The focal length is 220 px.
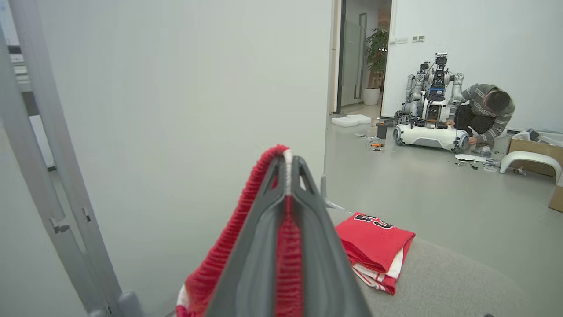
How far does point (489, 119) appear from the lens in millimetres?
1964

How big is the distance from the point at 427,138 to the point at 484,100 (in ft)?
2.158

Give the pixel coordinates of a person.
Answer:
(484, 110)

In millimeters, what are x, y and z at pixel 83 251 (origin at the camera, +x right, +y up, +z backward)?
(-442, -227, -458)

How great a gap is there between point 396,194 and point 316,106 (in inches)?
37.62

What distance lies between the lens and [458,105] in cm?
200.2

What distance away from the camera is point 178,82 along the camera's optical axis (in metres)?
0.539

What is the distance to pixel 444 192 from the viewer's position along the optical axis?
1.473 meters

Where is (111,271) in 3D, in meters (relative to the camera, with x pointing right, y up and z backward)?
(-0.418, -0.301, -0.508)

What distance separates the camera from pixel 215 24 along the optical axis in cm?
57.8

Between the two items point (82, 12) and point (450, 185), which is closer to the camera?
point (82, 12)

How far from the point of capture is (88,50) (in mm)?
401

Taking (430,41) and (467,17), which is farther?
(430,41)

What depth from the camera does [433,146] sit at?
2.050 meters

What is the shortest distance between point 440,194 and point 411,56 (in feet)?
7.694

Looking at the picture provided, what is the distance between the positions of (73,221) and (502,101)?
297.3 cm

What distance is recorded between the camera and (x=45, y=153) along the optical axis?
15.16 inches

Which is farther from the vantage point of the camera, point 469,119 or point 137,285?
point 469,119
